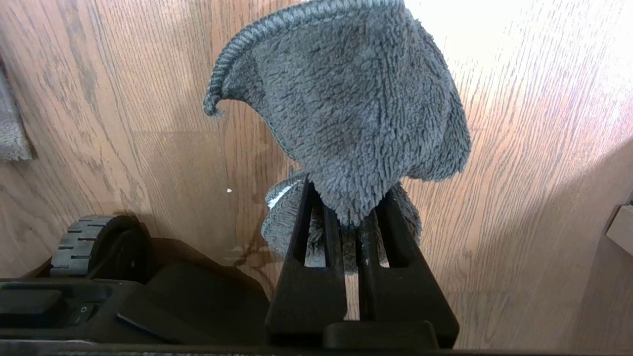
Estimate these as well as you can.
Prompt: closer one? the spot at (203,221) / the spot at (112,100)
Answer in JSON.
Response: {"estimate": "spot at (112,100)"}

Prompt: From the camera, how far is the spot at (562,261), in meters? Answer in JSON.
Response: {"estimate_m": 0.543}

Prompt: How much distance separates the camera from the spot at (218,235), in meters? Answer in JSON.
Response: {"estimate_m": 0.522}

Prompt: Report the depth value at the spot at (58,298). In meters, please. Answer in JSON.
Response: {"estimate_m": 0.313}

